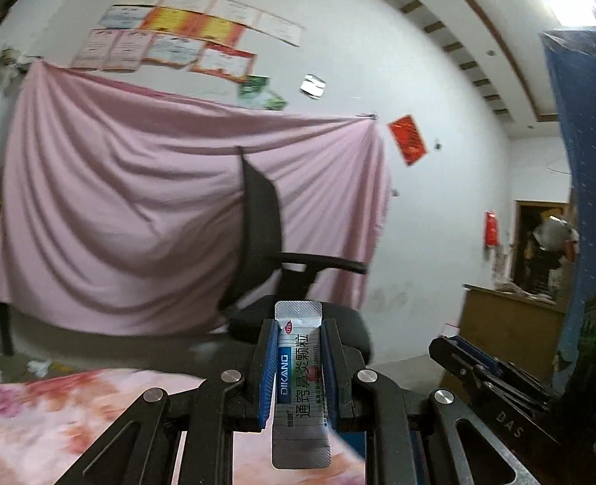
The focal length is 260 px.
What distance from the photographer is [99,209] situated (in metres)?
0.75

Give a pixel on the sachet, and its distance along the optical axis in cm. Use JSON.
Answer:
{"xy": [299, 381], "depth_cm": 9.5}

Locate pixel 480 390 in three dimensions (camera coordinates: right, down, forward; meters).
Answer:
(0.105, 0.082, 0.100)

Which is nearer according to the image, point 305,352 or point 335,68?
point 305,352

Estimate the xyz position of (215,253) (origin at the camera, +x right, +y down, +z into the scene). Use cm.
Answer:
(-32.9, 4.1, 98.9)

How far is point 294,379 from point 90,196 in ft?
3.38

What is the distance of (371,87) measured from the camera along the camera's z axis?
1410mm

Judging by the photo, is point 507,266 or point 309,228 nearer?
point 309,228

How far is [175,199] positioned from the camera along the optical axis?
906 millimetres

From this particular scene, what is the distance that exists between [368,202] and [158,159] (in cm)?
100.5

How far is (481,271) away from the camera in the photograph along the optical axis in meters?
2.31

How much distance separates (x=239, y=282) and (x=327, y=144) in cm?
90.2

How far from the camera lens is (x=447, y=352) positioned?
0.15 metres

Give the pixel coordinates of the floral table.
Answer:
(44,418)

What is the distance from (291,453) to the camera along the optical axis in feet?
0.24

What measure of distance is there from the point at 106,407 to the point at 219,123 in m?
1.03

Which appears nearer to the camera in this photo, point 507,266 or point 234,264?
point 234,264

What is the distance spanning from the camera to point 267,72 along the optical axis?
3.573 ft

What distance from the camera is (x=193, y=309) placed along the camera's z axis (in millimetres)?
951
